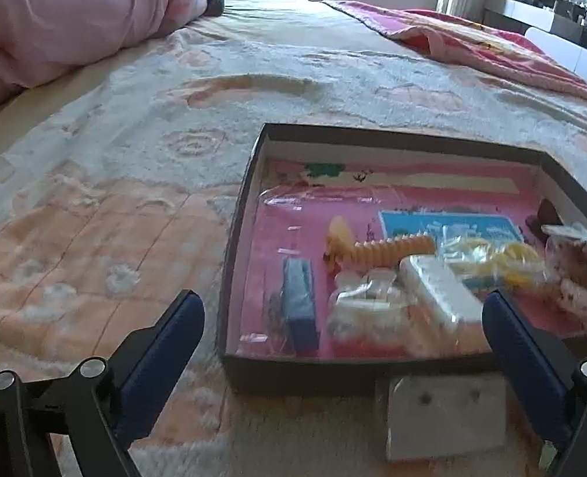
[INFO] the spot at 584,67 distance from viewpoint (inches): 52.5
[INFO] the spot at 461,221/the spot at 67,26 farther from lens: spot at 67,26
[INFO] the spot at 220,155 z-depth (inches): 13.3
